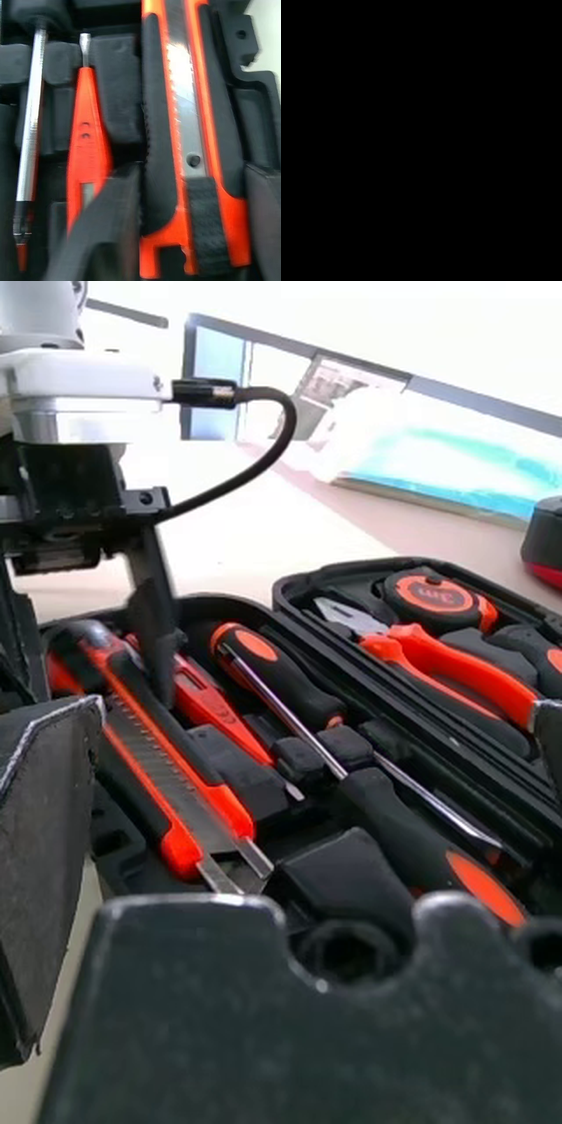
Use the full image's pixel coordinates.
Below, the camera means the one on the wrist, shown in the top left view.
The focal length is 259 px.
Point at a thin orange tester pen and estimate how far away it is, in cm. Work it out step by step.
Location: (85, 142)
Edges: (72, 132), (107, 134)
Size in the image = sqrt((107 - 72)**2 + (134 - 132)**2) = 35 px
Physical size ~ 1.4 cm
Depth = focal length * physical size / size in the image = 259 * 1.4 / 35 = 10.4 cm
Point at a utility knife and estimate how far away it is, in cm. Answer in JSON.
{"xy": [187, 142], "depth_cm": 10.1}
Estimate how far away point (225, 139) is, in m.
0.10
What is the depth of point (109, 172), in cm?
10.2
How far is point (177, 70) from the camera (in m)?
0.11
